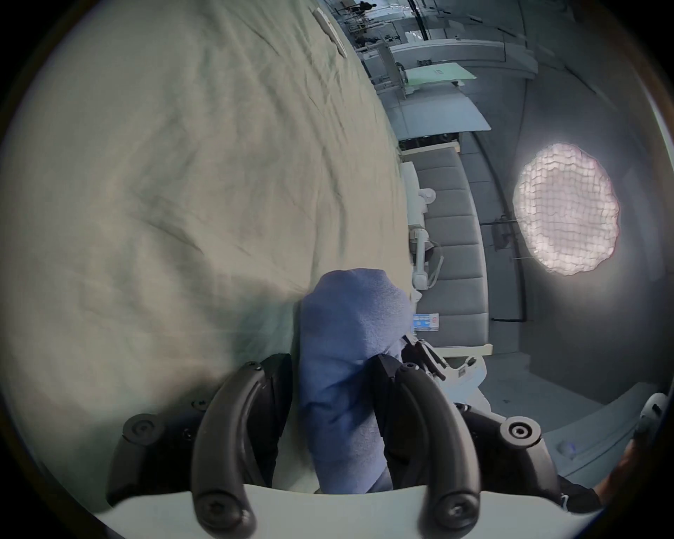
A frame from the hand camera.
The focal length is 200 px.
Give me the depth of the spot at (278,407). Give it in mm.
85 millimeters, roughly.
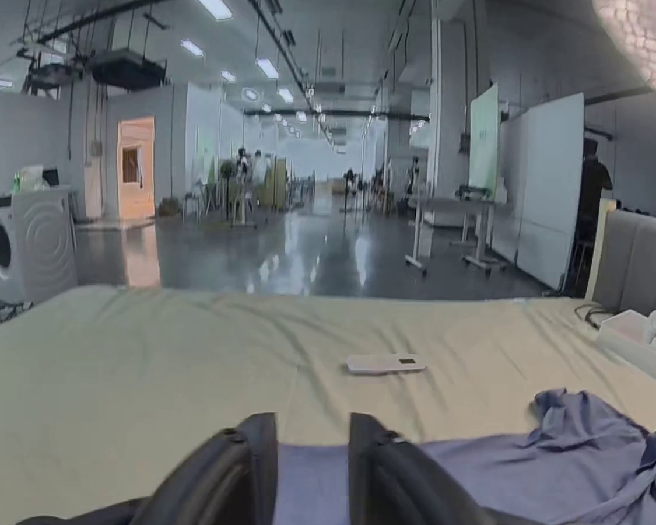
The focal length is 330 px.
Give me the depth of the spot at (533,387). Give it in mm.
545 millimeters, roughly.
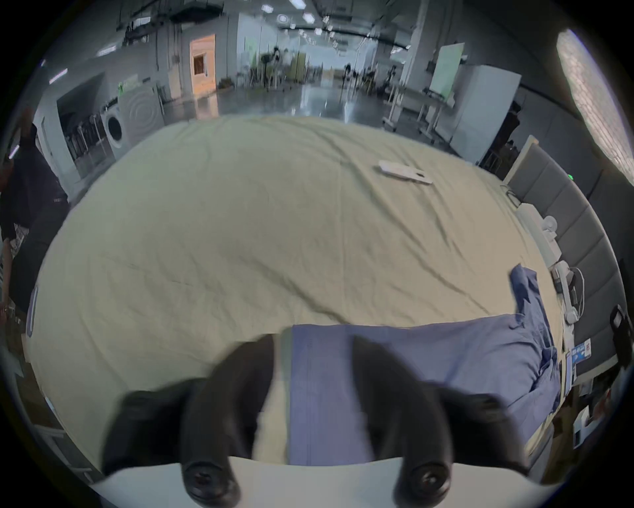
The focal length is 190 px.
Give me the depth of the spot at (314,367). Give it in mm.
169 millimeters, roughly.
